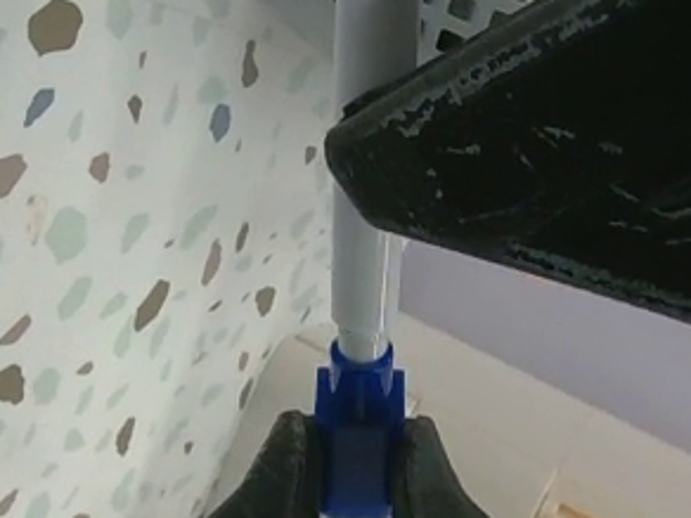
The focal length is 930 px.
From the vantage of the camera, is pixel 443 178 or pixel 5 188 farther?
pixel 5 188

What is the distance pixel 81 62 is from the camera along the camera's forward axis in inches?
9.83

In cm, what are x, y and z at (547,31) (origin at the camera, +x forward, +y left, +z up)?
(8.8, -1.9, 2.1)

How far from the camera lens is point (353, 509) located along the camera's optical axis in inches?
5.16

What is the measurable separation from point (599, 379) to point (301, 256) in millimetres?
262

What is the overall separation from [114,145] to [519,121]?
7.99 inches

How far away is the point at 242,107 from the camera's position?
1.113ft

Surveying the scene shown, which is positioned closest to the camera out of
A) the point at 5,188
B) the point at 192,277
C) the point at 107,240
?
the point at 5,188

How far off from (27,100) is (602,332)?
461 mm

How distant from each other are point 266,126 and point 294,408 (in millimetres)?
170

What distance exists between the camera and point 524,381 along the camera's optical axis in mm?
596

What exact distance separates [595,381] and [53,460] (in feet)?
1.306

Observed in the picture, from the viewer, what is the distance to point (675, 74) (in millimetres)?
85

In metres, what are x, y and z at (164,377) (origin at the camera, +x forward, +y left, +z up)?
(0.377, 0.073, -0.048)

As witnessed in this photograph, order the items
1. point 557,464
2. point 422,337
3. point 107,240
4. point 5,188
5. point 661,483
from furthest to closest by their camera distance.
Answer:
point 422,337 → point 661,483 → point 557,464 → point 107,240 → point 5,188

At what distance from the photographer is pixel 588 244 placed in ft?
0.326

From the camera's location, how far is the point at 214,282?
38.2cm

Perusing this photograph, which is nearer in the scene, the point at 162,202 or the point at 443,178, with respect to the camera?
the point at 443,178

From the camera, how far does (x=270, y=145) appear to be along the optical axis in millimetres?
374

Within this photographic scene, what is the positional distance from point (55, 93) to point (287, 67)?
127mm

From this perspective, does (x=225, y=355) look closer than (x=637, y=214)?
No

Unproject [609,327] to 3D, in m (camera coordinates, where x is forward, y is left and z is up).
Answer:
(0.612, -0.175, -0.046)

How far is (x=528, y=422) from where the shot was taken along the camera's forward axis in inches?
19.99
